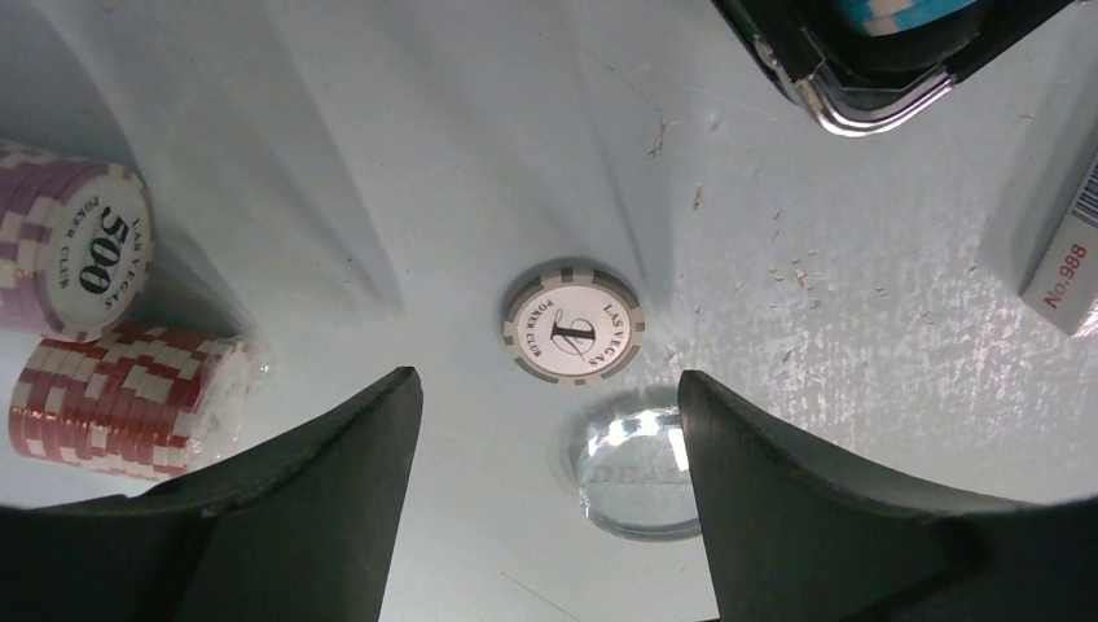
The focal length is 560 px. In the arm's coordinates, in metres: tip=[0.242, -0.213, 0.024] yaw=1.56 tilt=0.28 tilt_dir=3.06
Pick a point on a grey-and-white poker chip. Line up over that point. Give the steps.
Grey-and-white poker chip: pixel (574, 323)
Going straight down, the gripper lands at: (543, 344)
Error right in the picture ≈ 0.009 m
Error up in the picture ≈ 0.008 m
Picture right, in the arm's axes = (cos(yaw), sin(yaw)) = (cos(1.56), sin(1.56)) = (0.011, 1.000)
Picture up, in the arm's axes = (-sin(yaw), cos(yaw)) = (-1.000, 0.011)
Move = error right × picture right + error up × picture up = 0.009 × (0.011, 1.000) + 0.008 × (-1.000, 0.011) = (-0.008, 0.009) m
New position = tip + move = (0.242, -0.213) + (-0.008, 0.009) = (0.234, -0.204) m
Length of the move = √((-0.008)² + 0.009²) = 0.012 m
Lined up to begin with (within 0.02 m)? 0.012 < 0.02, so yes
